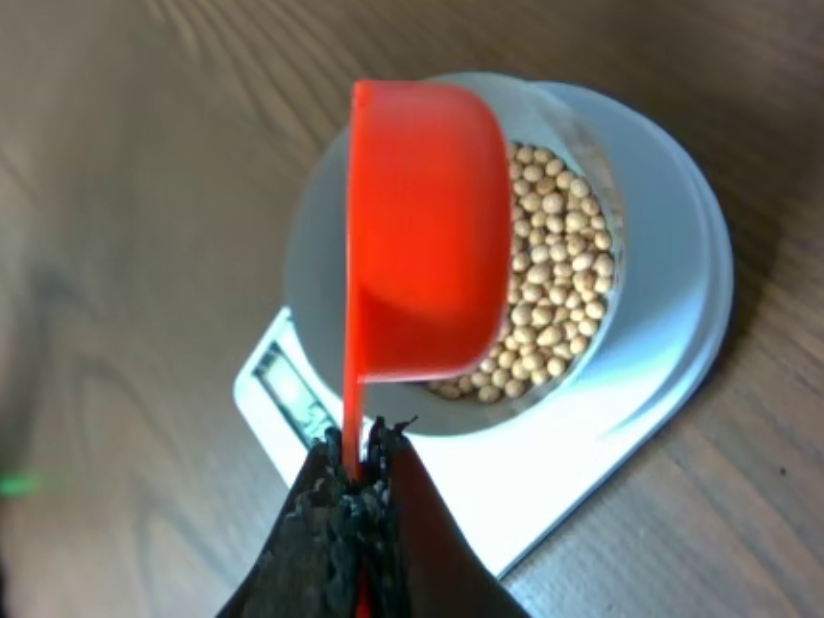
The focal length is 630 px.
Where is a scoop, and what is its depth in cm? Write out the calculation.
Pixel: (429, 189)
Opposite edges: (349, 278), (506, 281)
Apparent span = √((506 − 349)² + (281 − 278)²) = 157 px
Physical span ≈ 2.8 cm
Depth = focal length × physical span / apparent span = 630 × 2.8 / 157 = 11.2 cm
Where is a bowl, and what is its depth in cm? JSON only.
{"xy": [538, 121], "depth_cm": 19.7}
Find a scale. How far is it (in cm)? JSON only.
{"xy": [517, 471], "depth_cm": 23.0}
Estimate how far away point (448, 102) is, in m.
0.118
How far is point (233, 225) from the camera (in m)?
0.373
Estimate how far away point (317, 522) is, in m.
0.074
